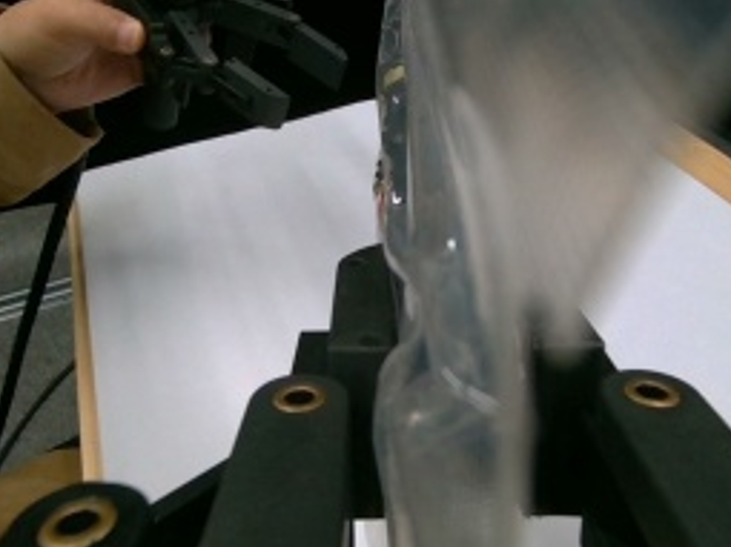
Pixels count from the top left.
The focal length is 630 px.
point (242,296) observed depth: 469 millimetres
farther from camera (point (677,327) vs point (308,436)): point (677,327)
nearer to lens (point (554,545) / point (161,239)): point (554,545)
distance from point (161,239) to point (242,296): 106 millimetres
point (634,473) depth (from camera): 60 millimetres
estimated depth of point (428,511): 78 millimetres
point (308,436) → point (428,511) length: 23 millimetres
